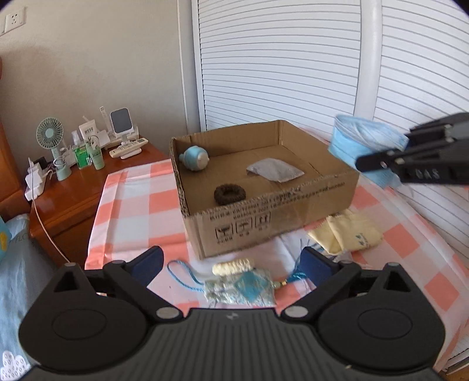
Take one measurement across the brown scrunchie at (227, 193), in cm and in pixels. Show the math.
True size ≈ 4.7 cm
Opposite edges: (214, 197), (243, 189)
Size in the image = √((243 − 214)² + (197 − 189)²) = 30 px
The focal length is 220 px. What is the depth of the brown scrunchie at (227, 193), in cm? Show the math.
Depth = focal length × true size ÷ size in the image = 220 × 4.7 ÷ 30 = 34.5 cm
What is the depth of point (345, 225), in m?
0.293
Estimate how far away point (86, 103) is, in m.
0.676
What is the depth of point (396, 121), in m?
0.358
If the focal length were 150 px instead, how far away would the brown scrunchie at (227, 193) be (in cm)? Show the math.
Depth = focal length × true size ÷ size in the image = 150 × 4.7 ÷ 30 = 23.5 cm
